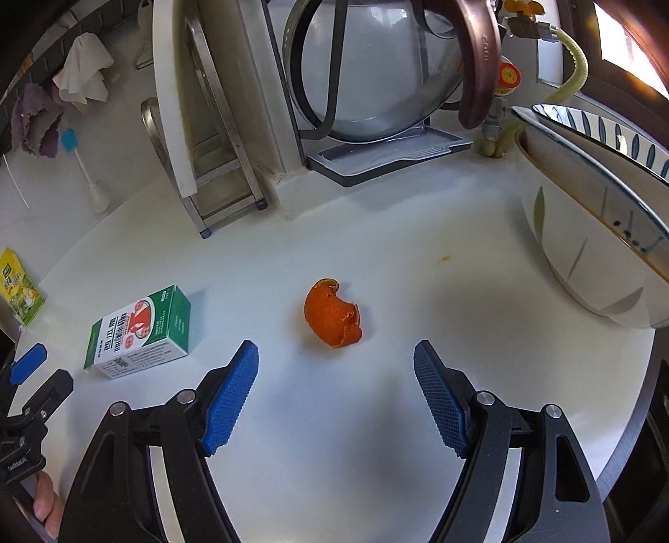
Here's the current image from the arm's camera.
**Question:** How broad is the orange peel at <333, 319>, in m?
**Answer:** Probably around 0.026 m.

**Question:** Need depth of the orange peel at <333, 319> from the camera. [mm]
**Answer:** Its depth is about 138 mm.

